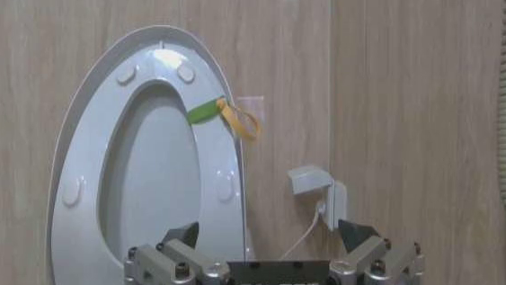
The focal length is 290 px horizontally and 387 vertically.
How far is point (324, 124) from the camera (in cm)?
96.4
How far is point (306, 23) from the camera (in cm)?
94.4
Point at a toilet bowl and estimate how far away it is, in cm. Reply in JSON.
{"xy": [139, 173], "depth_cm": 63.3}
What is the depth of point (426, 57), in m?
0.488
